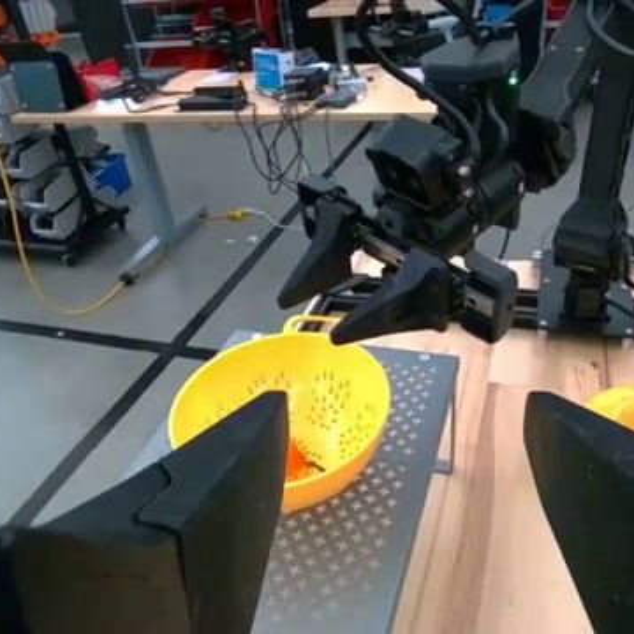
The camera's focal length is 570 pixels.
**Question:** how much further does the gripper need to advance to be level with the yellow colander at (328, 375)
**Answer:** Roughly 0.31 m.

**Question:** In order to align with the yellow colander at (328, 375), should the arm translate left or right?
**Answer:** Left.

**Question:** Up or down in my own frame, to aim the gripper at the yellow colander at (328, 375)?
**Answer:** Down.

